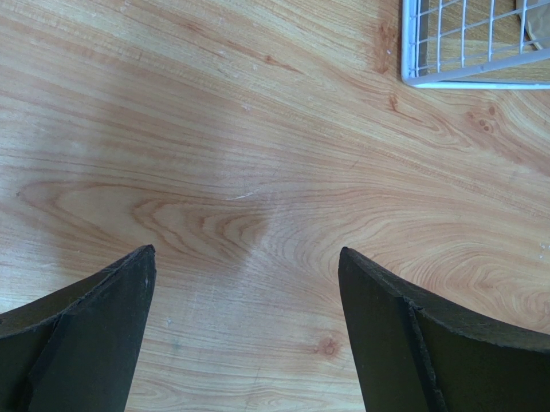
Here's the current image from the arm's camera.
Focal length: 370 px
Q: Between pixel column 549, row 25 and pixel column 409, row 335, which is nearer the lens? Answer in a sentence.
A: Pixel column 409, row 335 is nearer.
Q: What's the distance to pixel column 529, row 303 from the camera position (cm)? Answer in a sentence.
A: It's roughly 29.1 centimetres from the lens.
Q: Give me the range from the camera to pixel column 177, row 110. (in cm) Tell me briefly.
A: 16.0 centimetres.
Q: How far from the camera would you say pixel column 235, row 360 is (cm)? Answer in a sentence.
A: I'd estimate 19.0 centimetres.
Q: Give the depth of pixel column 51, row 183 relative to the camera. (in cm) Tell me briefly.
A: 14.2 centimetres from the camera.
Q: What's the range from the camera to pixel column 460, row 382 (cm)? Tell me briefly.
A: Somewhere near 7.1 centimetres.
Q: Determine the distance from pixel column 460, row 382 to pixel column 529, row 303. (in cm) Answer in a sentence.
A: They're about 27.2 centimetres apart.
